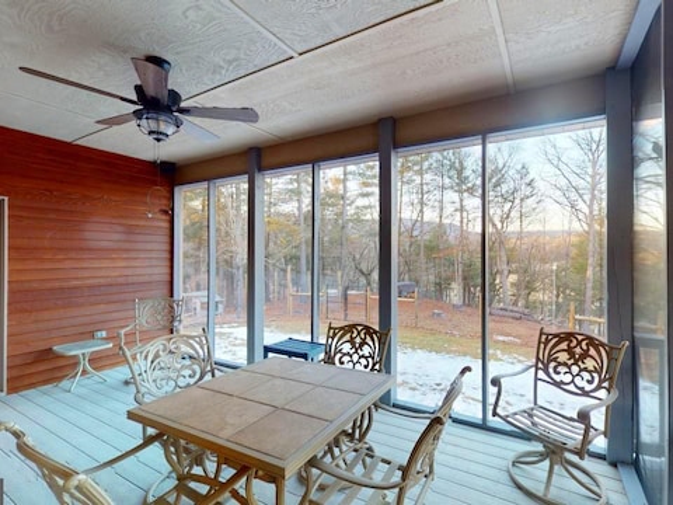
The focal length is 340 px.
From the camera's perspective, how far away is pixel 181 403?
71.4 inches

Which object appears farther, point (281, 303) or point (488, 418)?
point (281, 303)

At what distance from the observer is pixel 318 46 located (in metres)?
2.18

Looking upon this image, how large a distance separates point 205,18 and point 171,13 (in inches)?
6.5

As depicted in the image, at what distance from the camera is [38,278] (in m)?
4.16

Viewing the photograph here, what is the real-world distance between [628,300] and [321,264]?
2.82 meters

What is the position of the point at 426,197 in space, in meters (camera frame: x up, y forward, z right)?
(0.54, 3.20, 0.91)

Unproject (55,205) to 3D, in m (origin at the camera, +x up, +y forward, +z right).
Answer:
(0.55, 4.28, -3.23)

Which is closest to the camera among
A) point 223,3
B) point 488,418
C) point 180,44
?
point 223,3

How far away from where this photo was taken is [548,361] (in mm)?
2325

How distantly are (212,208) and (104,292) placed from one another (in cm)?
171

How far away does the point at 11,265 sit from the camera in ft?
13.1

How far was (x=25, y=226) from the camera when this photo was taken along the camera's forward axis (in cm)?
407

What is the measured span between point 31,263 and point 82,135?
153cm

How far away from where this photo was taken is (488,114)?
2.74m

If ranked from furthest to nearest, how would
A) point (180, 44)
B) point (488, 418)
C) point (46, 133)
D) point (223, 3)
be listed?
point (46, 133) > point (488, 418) > point (180, 44) > point (223, 3)

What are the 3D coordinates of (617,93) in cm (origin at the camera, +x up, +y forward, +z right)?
(113, 218, 201)

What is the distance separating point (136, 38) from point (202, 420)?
87.1 inches

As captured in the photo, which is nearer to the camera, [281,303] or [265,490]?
[265,490]

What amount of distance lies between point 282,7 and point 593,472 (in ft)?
11.5

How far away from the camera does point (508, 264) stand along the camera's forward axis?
274cm

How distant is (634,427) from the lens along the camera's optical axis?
2150 millimetres
